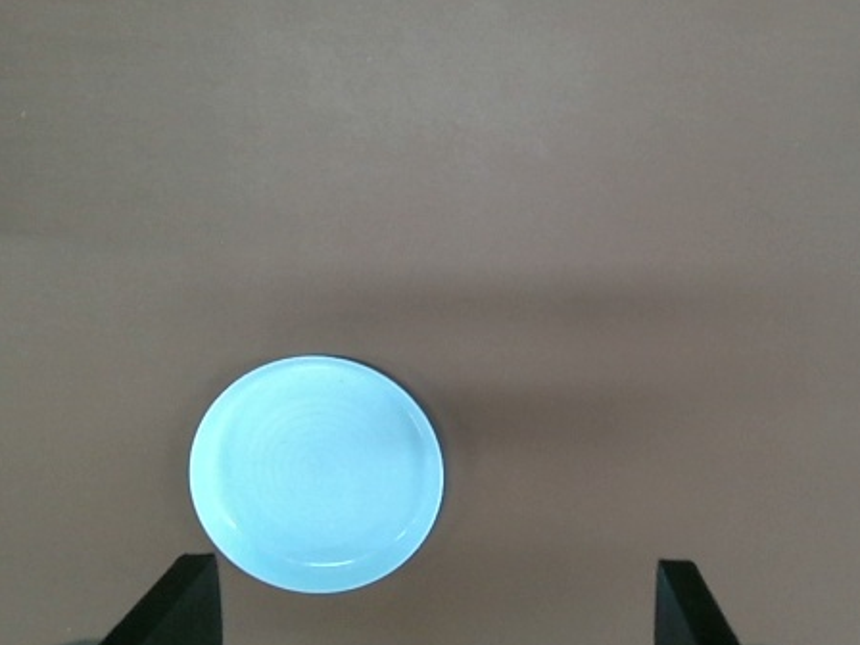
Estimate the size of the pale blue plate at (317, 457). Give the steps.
Actual span ≈ 18.5 cm
Edge pixels: (191, 474), (442, 474)
Apparent span = 442 - 191 = 251 px
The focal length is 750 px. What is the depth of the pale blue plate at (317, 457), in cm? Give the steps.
Depth = focal length * actual span / apparent span = 750 * 18.5 / 251 = 55.3 cm
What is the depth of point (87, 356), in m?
0.538
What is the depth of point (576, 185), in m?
0.533
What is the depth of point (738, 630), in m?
0.601
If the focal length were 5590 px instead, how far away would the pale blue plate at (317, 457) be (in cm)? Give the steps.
Depth = focal length * actual span / apparent span = 5590 * 18.5 / 251 = 412.0 cm
